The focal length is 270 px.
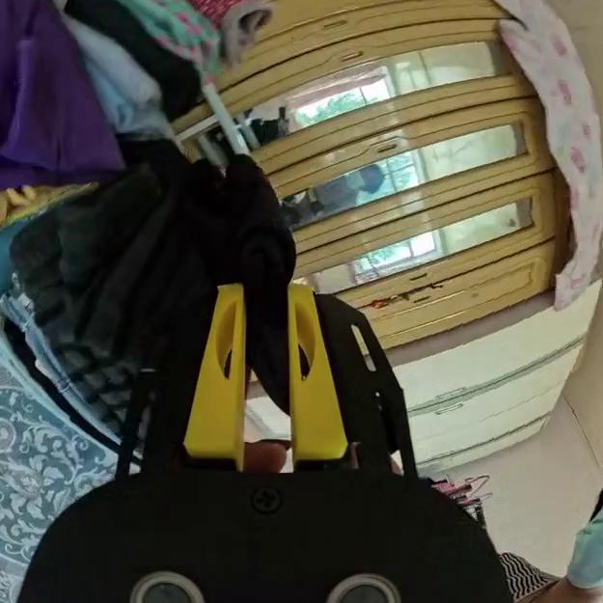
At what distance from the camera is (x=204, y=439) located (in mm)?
62

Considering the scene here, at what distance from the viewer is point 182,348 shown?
0.277 feet

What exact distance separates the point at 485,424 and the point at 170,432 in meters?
2.849

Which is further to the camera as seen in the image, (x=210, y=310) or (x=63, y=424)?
(x=63, y=424)

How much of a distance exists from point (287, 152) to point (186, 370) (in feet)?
3.626

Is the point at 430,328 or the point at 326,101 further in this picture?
the point at 430,328

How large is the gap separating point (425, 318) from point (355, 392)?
151.3 centimetres

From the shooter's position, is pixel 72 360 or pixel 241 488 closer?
pixel 241 488

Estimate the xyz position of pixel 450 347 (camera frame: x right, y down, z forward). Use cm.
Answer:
(87.6, 26.9, 147.4)

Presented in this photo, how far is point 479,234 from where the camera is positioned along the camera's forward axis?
117.2 centimetres

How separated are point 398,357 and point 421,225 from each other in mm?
778

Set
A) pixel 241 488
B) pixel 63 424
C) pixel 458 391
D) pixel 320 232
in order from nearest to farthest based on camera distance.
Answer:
1. pixel 241 488
2. pixel 63 424
3. pixel 320 232
4. pixel 458 391

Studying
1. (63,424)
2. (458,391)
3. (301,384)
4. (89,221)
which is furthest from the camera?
(458,391)

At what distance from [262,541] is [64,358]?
24.1 cm

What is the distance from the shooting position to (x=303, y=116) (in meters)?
0.914

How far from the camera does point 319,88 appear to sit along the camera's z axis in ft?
2.780

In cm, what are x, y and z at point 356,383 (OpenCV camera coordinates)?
(1.7, 2.5, 8.1)

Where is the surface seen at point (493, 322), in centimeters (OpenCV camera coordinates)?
(114.5, 12.7, 140.8)

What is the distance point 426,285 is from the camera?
4.309 ft

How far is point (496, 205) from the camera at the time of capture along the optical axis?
1.079m

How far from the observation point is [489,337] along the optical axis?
142.5 centimetres

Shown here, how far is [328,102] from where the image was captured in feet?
2.898

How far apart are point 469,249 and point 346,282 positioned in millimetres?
644
